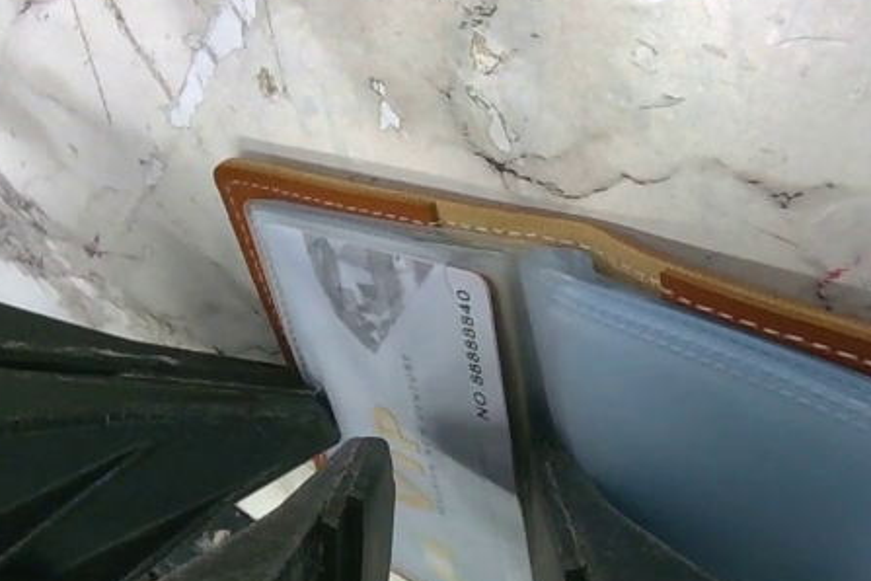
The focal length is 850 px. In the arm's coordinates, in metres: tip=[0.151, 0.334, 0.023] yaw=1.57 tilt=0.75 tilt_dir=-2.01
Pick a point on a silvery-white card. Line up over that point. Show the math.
Silvery-white card: pixel (388, 310)
Going straight down, the gripper lands at: (472, 446)
Error right in the image ≈ -0.017 m
Error up in the image ≈ 0.022 m
Image right, in the arm's axes = (cos(yaw), sin(yaw)) = (cos(1.57), sin(1.57)) = (0.001, 1.000)
Image up, in the arm's axes = (-sin(yaw), cos(yaw)) = (-1.000, 0.001)
Move = error right · image right + error up · image up = -0.017 · (0.001, 1.000) + 0.022 · (-1.000, 0.001) = (-0.022, -0.017) m
New position = tip + move = (0.151, 0.334) + (-0.022, -0.017) = (0.129, 0.317) m
Length of the move = √((-0.022)² + (-0.017)²) = 0.028 m
Lined up to begin with (within 0.02 m)? 0.028 ≥ 0.02, so no
